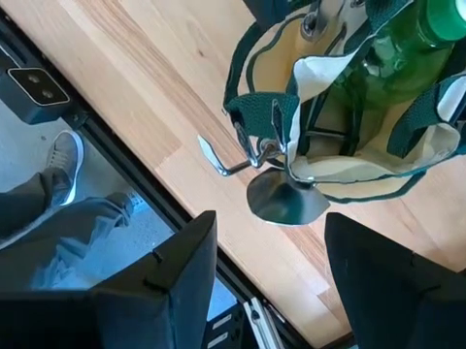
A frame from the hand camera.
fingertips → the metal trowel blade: 0.07 m
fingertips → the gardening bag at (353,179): 0.10 m
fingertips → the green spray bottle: 0.16 m
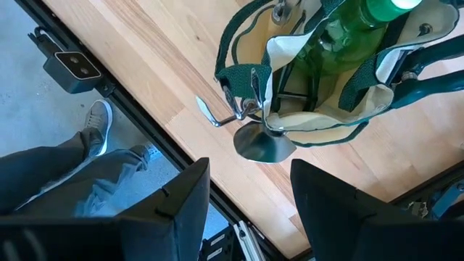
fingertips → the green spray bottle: 0.16 m
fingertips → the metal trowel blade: 0.07 m
